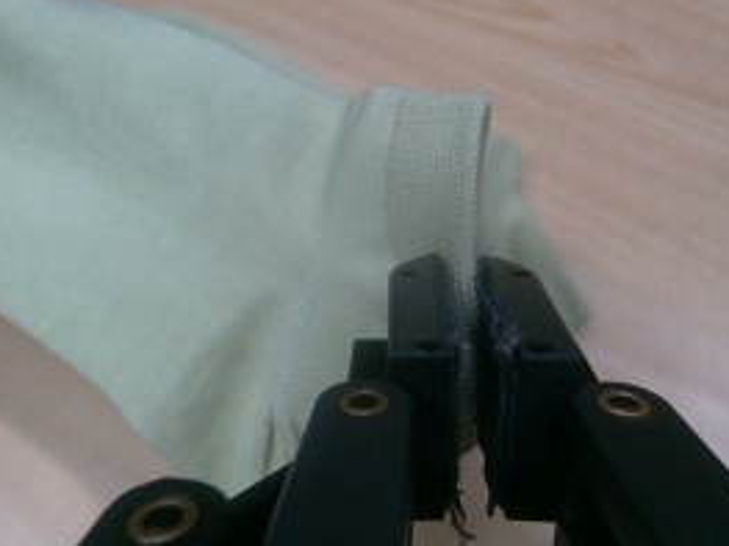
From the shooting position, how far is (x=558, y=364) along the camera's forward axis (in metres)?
0.07

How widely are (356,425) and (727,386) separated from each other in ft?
0.48

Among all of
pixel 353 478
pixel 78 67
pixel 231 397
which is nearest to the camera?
pixel 353 478

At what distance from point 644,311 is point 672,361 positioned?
1.7cm

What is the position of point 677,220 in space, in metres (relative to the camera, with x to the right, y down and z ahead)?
(0.102, -0.017, 0.191)

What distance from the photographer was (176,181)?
121 millimetres

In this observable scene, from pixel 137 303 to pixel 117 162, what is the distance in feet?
0.10

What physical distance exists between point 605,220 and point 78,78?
15.3cm

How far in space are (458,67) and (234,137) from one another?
0.411ft

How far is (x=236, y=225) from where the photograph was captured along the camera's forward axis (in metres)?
0.12

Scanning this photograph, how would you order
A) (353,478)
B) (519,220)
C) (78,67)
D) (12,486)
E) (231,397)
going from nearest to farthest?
1. (353,478)
2. (231,397)
3. (78,67)
4. (12,486)
5. (519,220)

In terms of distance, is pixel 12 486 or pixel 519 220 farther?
pixel 519 220

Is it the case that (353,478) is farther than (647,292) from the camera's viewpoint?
No

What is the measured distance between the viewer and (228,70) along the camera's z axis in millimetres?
128

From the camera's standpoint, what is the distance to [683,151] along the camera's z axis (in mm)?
202

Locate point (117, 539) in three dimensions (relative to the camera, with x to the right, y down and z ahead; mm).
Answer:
(-22, 24, 55)

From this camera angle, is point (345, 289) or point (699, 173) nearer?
point (345, 289)

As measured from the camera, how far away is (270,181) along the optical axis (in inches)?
4.69

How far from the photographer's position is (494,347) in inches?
3.24

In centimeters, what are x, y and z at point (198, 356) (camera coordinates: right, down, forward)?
(-2.9, 1.5, 10.7)

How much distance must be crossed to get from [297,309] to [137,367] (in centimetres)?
3.0

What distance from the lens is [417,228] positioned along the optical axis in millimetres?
108

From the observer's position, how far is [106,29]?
0.13 m
